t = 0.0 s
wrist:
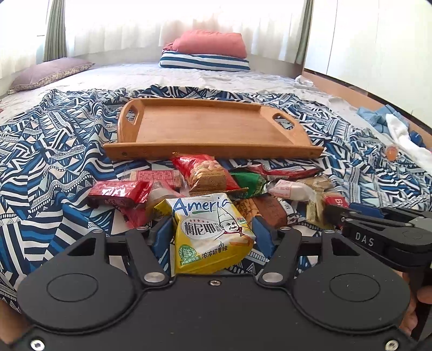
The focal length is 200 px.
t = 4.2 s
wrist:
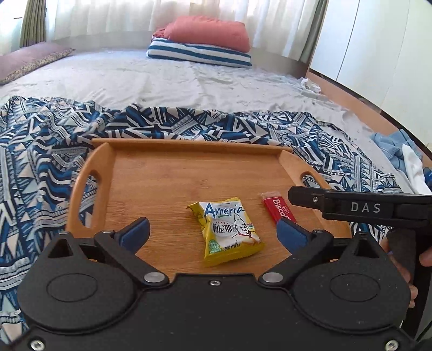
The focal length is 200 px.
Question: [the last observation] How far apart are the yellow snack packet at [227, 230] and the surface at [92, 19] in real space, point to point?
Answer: approximately 165.2 centimetres

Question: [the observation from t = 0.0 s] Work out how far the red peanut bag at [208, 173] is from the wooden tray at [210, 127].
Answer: approximately 19.9 centimetres

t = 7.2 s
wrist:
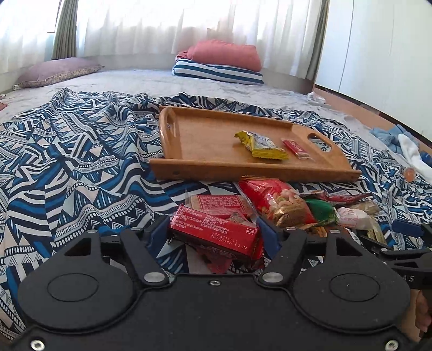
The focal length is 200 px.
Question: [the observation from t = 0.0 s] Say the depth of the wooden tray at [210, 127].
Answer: approximately 39.1 centimetres

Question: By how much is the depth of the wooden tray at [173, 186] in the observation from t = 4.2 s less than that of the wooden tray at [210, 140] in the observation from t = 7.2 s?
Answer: 8.0 centimetres

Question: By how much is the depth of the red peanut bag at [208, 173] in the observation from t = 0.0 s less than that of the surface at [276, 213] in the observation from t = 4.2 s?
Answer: 4.7 centimetres

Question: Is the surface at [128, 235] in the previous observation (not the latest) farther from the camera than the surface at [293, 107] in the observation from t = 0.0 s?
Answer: nope

